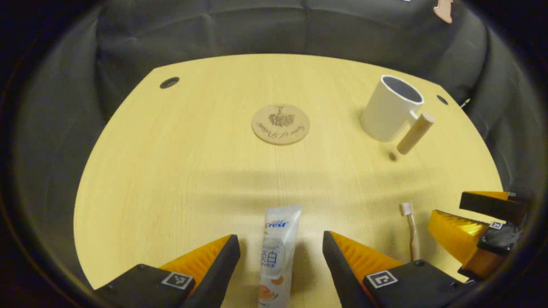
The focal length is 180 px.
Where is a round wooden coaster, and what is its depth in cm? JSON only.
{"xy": [280, 121], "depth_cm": 29.5}
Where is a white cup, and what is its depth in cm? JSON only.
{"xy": [395, 102], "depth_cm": 21.5}
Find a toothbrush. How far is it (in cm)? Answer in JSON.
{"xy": [405, 206], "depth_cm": 20.3}
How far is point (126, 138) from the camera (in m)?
0.284
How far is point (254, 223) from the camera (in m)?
0.194
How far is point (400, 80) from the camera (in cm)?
24.3
